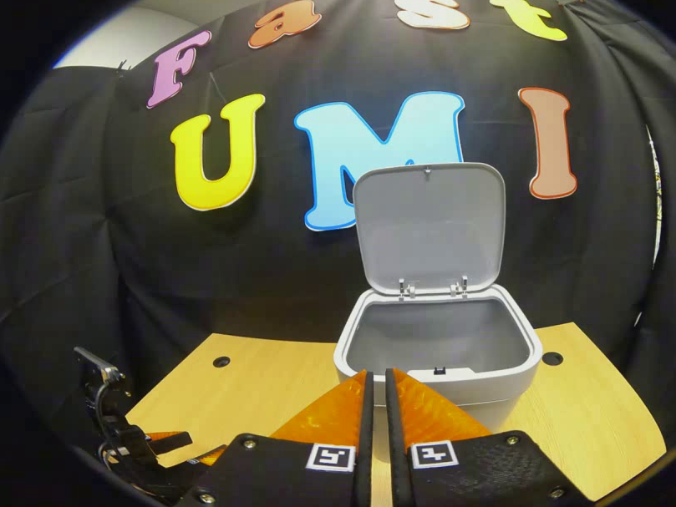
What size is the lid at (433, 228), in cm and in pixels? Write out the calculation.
Physical span: about 18.9 cm
Endpoints: (358, 232), (504, 225)
Span in pixels = sqrt((504 - 358)^2 + (232 - 225)^2) = 146 px
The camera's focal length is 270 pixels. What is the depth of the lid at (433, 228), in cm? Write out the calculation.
Depth = focal length * physical span / span in pixels = 270 * 18.9 / 146 = 35.0 cm
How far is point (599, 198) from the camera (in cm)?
46.5
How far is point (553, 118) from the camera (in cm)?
41.6
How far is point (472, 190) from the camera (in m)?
0.30
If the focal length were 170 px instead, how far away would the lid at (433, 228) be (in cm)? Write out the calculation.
Depth = focal length * physical span / span in pixels = 170 * 18.9 / 146 = 22.0 cm
